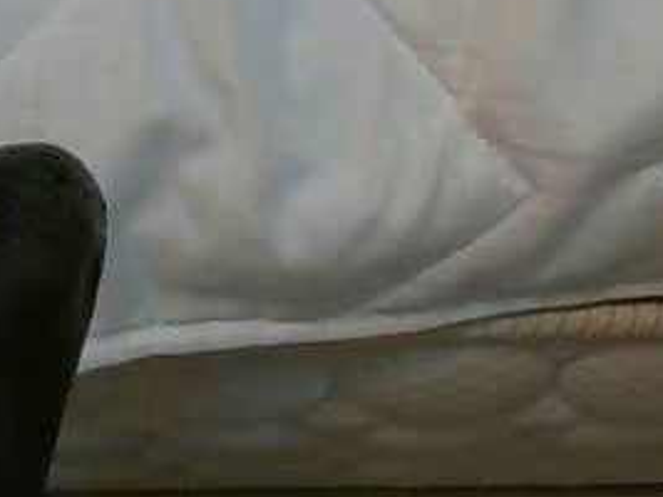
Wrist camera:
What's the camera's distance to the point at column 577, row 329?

Close to 292 mm.

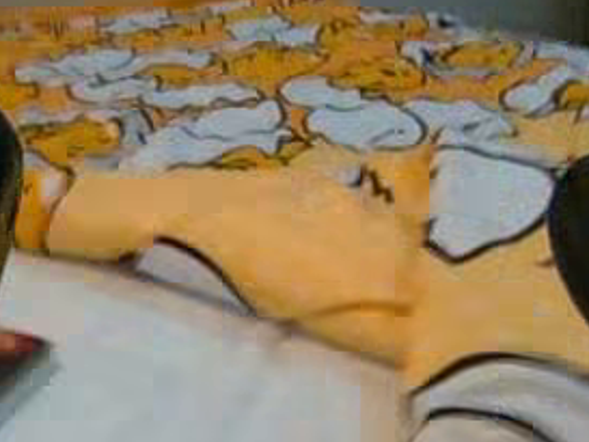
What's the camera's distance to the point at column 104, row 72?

Close to 990 mm.

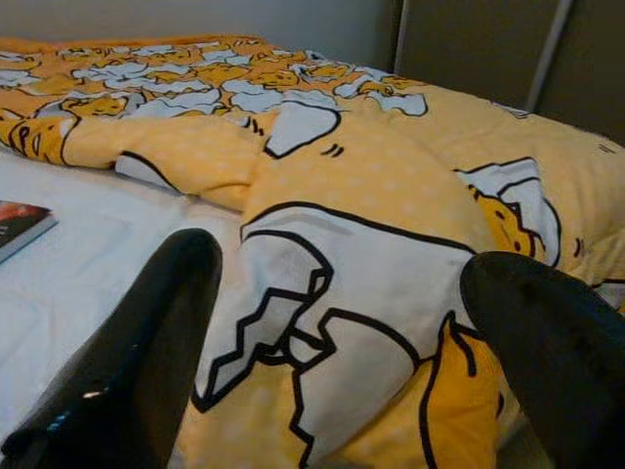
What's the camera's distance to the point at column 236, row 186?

Close to 382 mm.

